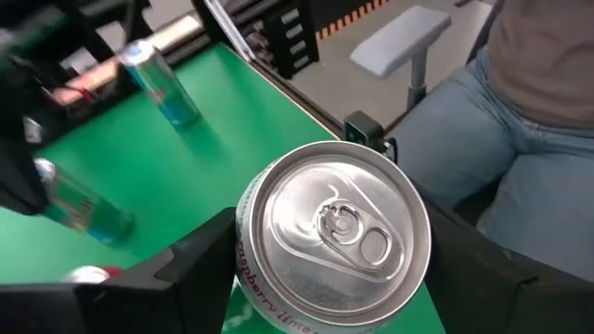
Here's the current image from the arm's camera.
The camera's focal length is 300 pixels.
the green Sprite can located at 143,61 depth along approach from the jaw tips ... 33.6 centimeters
claw tip to the silver-white can located at 335,231 distance ... 2.5 centimeters
the green Sprite can located at 143,61 horizontal side vs hand ... Left
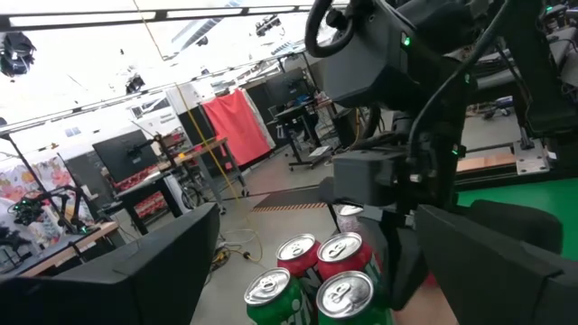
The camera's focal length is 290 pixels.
the green can located at 280,306 depth along approach from the jaw tips ... 13.2 centimeters
claw tip to the red can located at 346,255 distance ... 22.3 centimeters
the green can located at 280,306 horizontal side vs hand ... Left
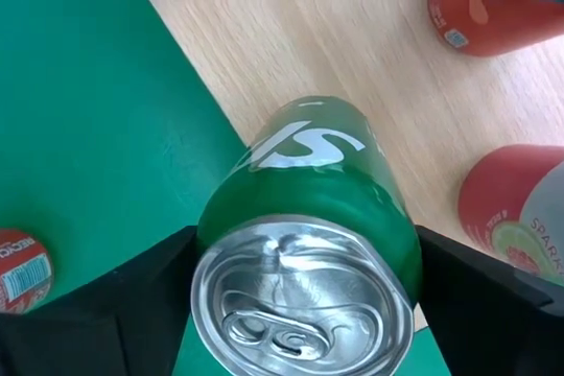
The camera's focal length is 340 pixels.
the orange-red can located at 487,27 depth along approach from the jaw tips ... 6.7 centimeters
claw tip to the green aluminium drink can located at 308,273 distance ... 3.4 centimeters
the orange-red can located at 487,27 horizontal side vs hand ... Right
